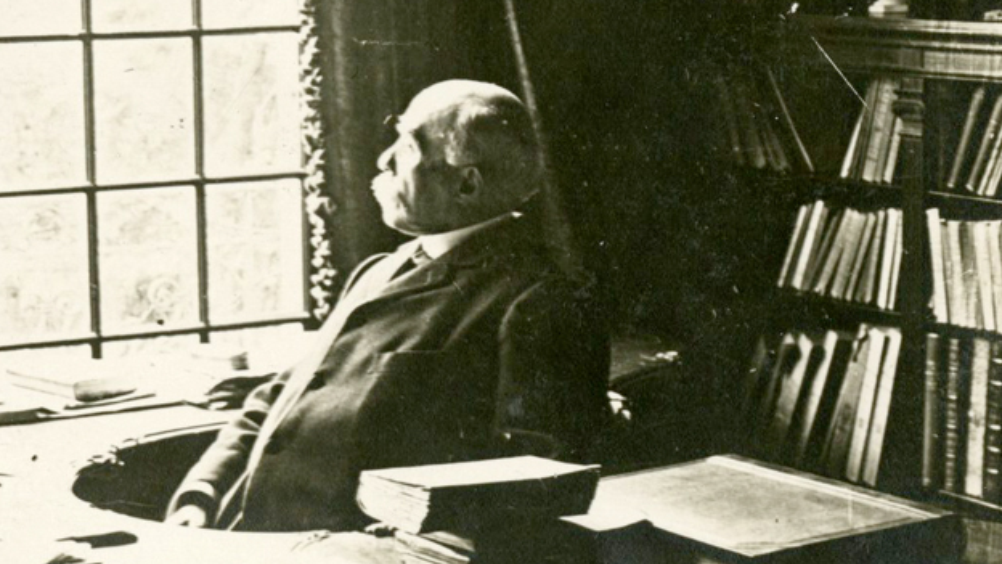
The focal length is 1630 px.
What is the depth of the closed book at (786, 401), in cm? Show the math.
Edges: (804, 333), (771, 452)
Actual size: about 31.2 cm
Size in pixels = sqrt((804 - 771)^2 + (452 - 333)^2) = 123 px
Depth = focal length * actual size / size in pixels = 1630 * 31.2 / 123 = 413.5 cm
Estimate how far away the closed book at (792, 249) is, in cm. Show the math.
Edges: (810, 203), (778, 285)
Actual size: about 22.3 cm
Size in pixels = sqrt((810 - 778)^2 + (285 - 203)^2) = 88 px
Depth = focal length * actual size / size in pixels = 1630 * 22.3 / 88 = 413.1 cm
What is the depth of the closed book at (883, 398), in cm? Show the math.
Edges: (895, 329), (868, 485)
Actual size: about 37.8 cm
Size in pixels = sqrt((895 - 868)^2 + (485 - 329)^2) = 158 px
Depth = focal length * actual size / size in pixels = 1630 * 37.8 / 158 = 390.0 cm
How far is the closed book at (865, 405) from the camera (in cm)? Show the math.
Edges: (872, 327), (859, 479)
Actual size: about 36.6 cm
Size in pixels = sqrt((872 - 859)^2 + (479 - 327)^2) = 153 px
Depth = focal length * actual size / size in pixels = 1630 * 36.6 / 153 = 389.9 cm
